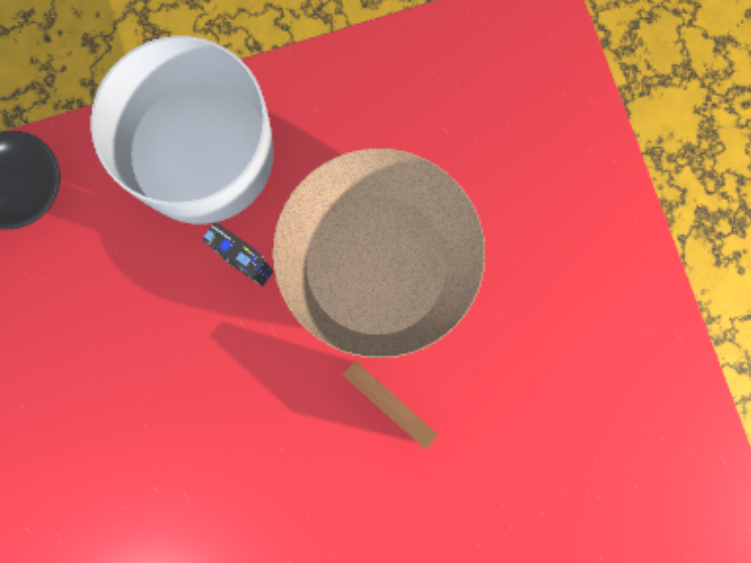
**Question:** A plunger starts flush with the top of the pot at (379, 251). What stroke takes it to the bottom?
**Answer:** 4.2 inches

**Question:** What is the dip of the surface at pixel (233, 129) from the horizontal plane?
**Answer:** 0°

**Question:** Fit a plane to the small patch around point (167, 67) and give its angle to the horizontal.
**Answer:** 88°

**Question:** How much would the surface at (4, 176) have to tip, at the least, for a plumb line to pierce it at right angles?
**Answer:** 1°

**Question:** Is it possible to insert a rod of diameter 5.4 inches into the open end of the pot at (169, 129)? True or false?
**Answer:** True

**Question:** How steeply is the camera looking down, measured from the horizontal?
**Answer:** 83°

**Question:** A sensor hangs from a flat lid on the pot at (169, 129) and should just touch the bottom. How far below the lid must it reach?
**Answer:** 5.2 inches

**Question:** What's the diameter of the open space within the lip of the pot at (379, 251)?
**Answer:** 9.9 inches

